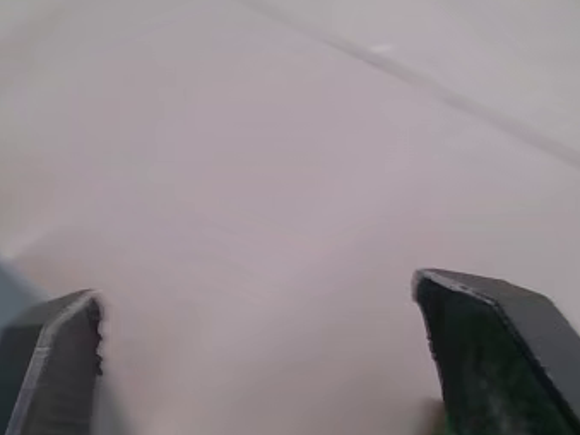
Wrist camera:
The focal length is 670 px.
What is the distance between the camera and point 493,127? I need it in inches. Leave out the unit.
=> 11.5
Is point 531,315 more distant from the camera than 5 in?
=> No
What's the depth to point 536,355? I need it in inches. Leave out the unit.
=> 2.8
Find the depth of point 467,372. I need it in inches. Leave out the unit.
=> 3.4
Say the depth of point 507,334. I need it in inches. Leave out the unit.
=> 3.0
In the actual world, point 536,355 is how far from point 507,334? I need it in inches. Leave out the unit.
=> 0.2
